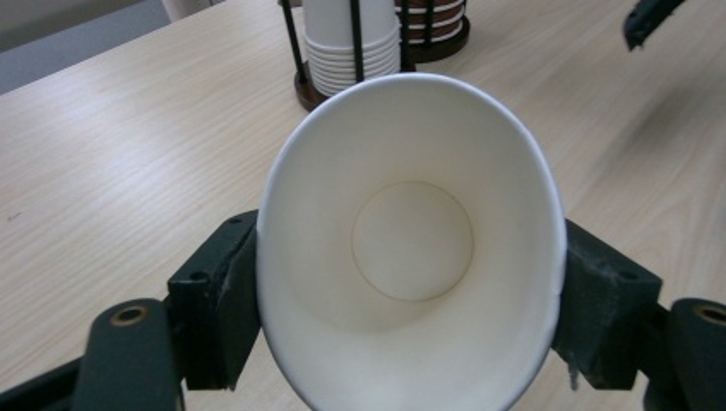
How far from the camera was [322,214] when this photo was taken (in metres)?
0.10

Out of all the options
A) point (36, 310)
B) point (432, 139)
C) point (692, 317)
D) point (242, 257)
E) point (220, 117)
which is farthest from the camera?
point (220, 117)

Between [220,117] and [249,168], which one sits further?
[220,117]

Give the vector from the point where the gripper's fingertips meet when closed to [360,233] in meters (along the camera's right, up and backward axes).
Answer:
(-0.011, -0.002, -0.008)

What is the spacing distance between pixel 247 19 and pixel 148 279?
1.183ft

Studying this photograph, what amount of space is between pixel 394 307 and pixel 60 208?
290mm

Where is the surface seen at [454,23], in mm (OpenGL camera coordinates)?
(84, 168, -341)

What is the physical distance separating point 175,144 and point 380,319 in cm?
27.8

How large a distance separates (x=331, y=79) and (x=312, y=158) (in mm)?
218

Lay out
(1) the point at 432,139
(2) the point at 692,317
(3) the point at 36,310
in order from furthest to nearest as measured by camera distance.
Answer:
1. (3) the point at 36,310
2. (1) the point at 432,139
3. (2) the point at 692,317

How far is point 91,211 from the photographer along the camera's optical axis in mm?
272

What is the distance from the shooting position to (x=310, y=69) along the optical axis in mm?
302

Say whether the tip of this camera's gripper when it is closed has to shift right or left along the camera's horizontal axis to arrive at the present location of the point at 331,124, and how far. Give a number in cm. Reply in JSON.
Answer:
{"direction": "left", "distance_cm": 1.7}

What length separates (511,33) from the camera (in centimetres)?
36.8

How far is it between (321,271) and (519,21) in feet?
1.28

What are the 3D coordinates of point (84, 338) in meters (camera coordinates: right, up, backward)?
(-0.157, -0.075, -0.208)

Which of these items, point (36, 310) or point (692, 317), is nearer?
point (692, 317)

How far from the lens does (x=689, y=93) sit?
284mm

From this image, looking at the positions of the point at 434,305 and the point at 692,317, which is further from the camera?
the point at 434,305

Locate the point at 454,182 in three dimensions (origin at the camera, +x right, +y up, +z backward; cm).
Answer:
(2.6, 0.7, -10.7)

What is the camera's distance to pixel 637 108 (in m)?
0.28

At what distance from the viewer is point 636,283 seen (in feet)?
0.20

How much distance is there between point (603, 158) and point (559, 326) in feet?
0.73

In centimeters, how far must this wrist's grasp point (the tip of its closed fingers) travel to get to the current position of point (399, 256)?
1.2

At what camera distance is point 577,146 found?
10.32 inches

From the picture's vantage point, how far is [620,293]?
0.06 meters

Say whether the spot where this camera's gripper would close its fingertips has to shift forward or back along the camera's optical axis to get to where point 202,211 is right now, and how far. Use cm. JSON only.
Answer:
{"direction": "forward", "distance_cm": 14.7}
